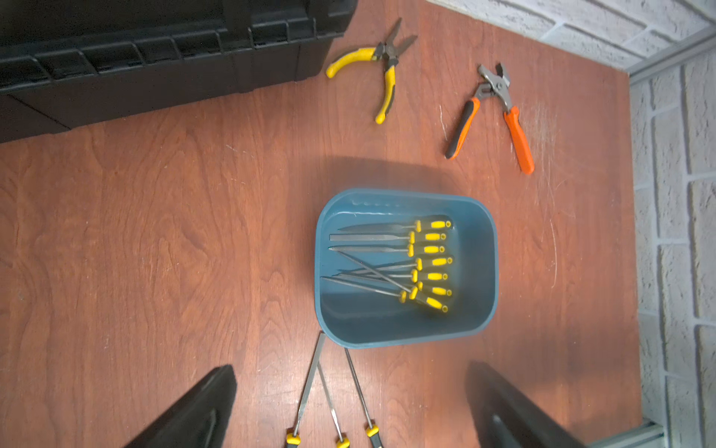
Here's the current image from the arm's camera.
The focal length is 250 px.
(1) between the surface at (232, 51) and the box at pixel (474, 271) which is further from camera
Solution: The box at pixel (474, 271).
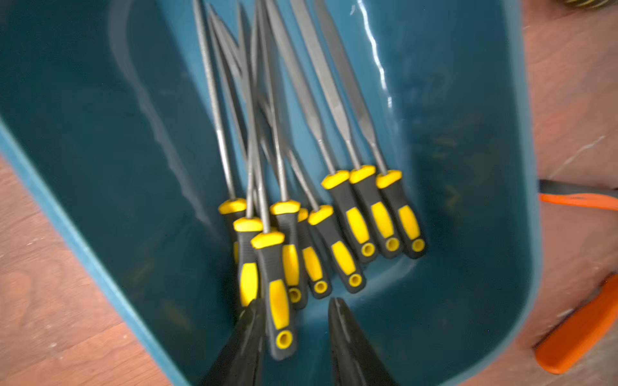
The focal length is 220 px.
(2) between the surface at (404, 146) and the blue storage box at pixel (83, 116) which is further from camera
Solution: The surface at (404, 146).
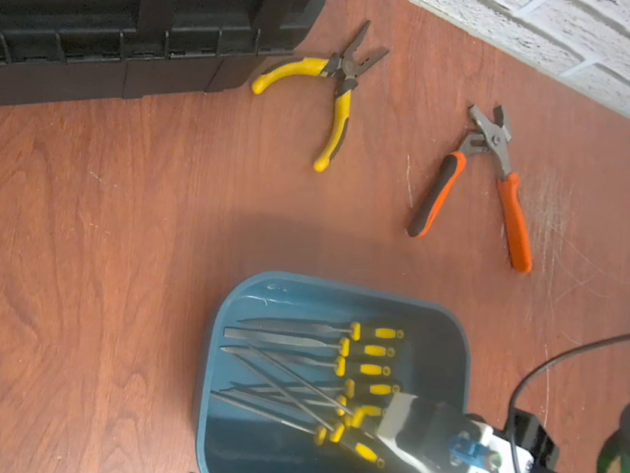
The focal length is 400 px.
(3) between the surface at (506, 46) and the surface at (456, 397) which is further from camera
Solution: The surface at (506, 46).
